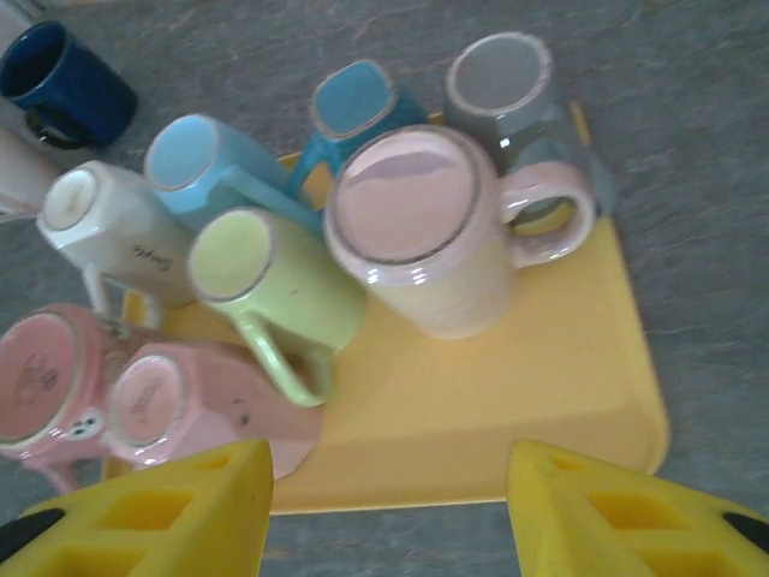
<question>Using the wrist camera's axes, express the position of the white mug near <102, 216> relative to the yellow tray near <425, 414> as left/right, up/down and forward/back distances. Measure in centimetres. Use signs: + is right and up and forward.</question>
<answer>[-20.4, +12.4, -0.2]</answer>
<question>Ignoring horizontal offset, is the grey mug near <500, 90> down or up from the yellow tray near <425, 414> in the frame?</question>
<answer>up</answer>
<question>To end up at the white mug near <102, 216>, should the grey mug near <500, 90> be nudged left or right?</question>
<answer>left</answer>
